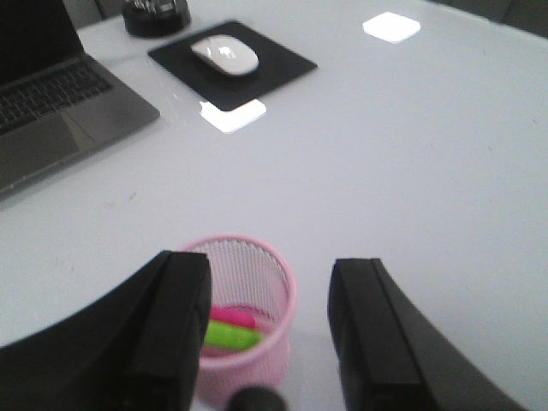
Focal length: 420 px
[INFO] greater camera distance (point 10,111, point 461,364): point 10,111
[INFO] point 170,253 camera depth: 111 millimetres
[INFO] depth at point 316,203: 422 millimetres
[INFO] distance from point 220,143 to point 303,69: 179 millimetres
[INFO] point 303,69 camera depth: 583 millimetres
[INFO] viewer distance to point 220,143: 489 millimetres
